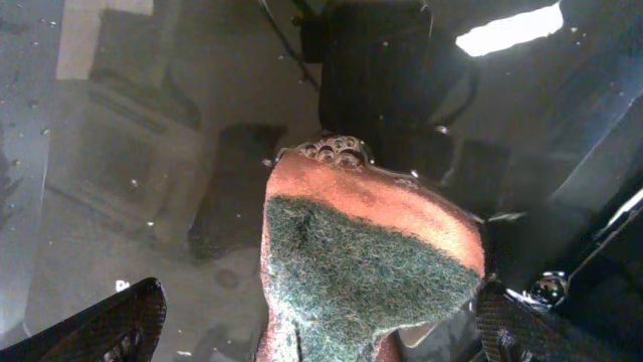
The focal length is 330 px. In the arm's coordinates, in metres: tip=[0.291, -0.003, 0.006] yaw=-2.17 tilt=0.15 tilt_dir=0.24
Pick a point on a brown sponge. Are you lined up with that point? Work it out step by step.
Brown sponge: at (367, 262)
Where the gripper would land: (319, 297)
Gap right in the image: about 0.012 m
Gap up in the image: about 0.019 m
Image right, in the arm's axes = (cos(yaw), sin(yaw)) = (cos(-2.17), sin(-2.17)) = (-0.564, -0.826)
Image up, in the arm's axes = (-sin(yaw), cos(yaw)) = (0.826, -0.564)
Move = gap right * image right + gap up * image up = 0.012 * (-0.564, -0.826) + 0.019 * (0.826, -0.564) = (0.009, -0.021) m
Target = tip + move = (0.291, -0.003) + (0.009, -0.021) = (0.300, -0.024) m
Distance to move = sqrt(0.009^2 + (-0.021)^2) = 0.023 m
Lined up (within 0.02 m)? 0.023 >= 0.02, so no
